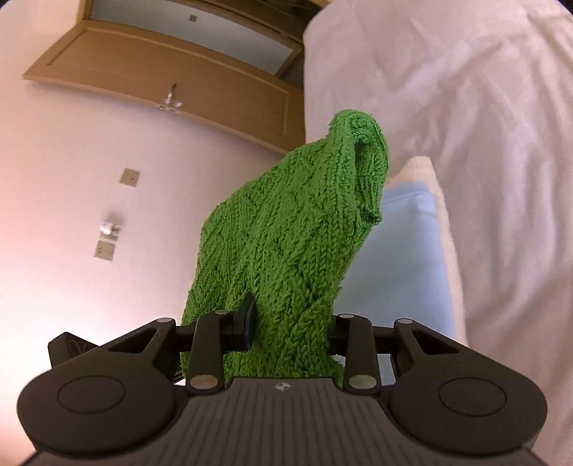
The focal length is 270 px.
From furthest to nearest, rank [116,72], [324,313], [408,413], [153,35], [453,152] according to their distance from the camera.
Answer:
[153,35] → [116,72] → [453,152] → [324,313] → [408,413]

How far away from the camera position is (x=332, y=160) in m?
0.112

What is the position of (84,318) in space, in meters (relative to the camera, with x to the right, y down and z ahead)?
(-0.861, 0.320, 0.871)

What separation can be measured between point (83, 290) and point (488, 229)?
1306 mm

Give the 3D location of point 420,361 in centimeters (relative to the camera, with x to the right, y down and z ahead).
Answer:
(3.7, 3.3, 6.2)

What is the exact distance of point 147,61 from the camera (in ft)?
3.930

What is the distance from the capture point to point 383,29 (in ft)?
1.325

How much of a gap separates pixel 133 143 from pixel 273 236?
145.9cm

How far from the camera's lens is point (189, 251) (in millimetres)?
1231

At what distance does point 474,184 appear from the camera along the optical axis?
23.9 cm

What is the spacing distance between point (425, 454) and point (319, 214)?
9.2 cm

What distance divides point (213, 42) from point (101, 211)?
96.47 inches

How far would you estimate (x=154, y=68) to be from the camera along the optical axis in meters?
1.219

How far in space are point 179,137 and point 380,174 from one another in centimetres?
152.3

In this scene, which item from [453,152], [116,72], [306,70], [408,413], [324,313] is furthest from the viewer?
[116,72]

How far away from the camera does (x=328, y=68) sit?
56.9 cm

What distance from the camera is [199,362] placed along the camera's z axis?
64mm

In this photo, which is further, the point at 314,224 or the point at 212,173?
the point at 212,173

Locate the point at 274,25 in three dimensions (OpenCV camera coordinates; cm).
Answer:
(-12.2, -241.9, 223.0)

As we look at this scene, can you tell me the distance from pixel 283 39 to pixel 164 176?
2270 millimetres

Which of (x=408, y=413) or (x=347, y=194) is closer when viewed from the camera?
(x=408, y=413)

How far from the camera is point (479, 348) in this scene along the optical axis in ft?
0.663

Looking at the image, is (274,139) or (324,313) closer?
(324,313)
